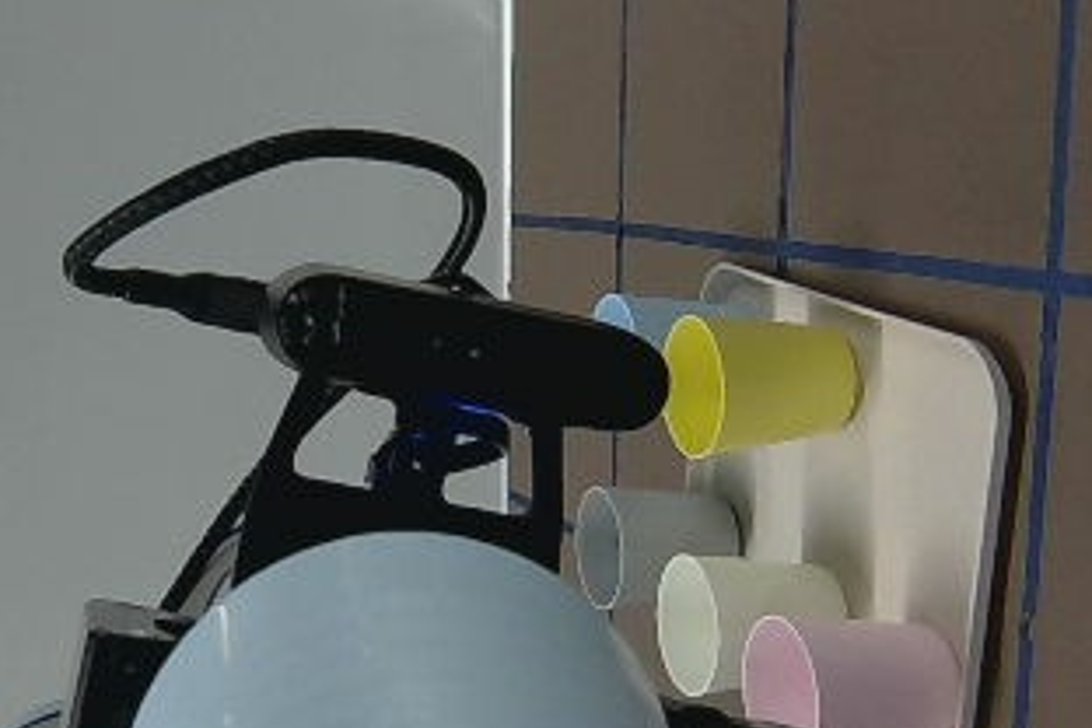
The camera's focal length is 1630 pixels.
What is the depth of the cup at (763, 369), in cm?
86.3
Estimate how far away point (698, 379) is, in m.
0.874
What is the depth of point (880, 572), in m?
0.849
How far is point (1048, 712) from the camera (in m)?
0.721
